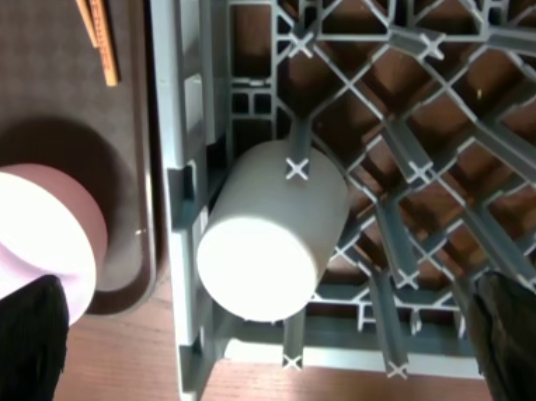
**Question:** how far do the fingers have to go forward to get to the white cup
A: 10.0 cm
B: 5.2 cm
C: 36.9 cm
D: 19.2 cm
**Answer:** A

